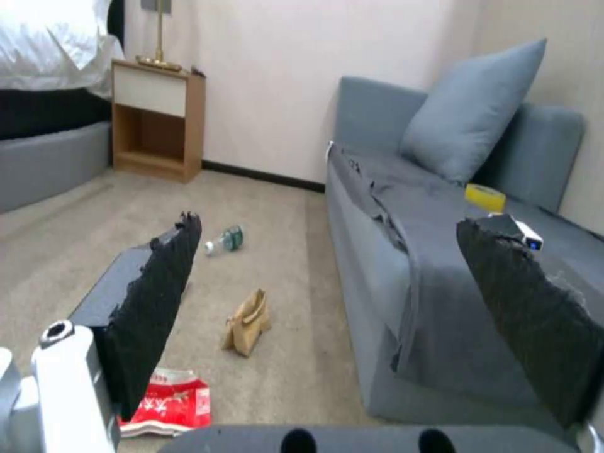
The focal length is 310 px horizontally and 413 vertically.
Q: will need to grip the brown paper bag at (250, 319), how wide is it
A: Roughly 3.2in.
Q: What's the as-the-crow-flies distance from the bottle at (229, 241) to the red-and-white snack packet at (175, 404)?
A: Roughly 24.1in.
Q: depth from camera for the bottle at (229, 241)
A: Roughly 45.6in.
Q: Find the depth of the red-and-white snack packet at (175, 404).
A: Roughly 23.1in.
